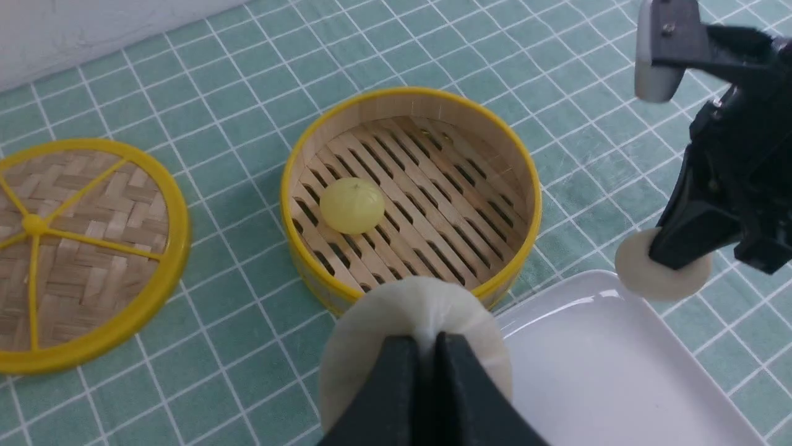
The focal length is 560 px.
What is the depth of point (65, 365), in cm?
45.2
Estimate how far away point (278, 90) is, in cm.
61.1
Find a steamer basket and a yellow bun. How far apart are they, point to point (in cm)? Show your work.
Steamer basket: at (408, 98), depth ≈ 53.7 cm
Yellow bun: at (351, 205), depth ≈ 47.4 cm
Gap across the image ≈ 11.6 cm
Depth gap = 53.7 - 47.4 = 6.3 cm
Total distance = √(gap across the image² + depth gap²) = √(11.6² + 6.3²) = 13.2 cm
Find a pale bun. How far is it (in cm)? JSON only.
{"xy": [396, 316], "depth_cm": 11.9}
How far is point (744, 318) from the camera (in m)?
0.505
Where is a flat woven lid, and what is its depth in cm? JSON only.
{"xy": [74, 247], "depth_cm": 47.6}
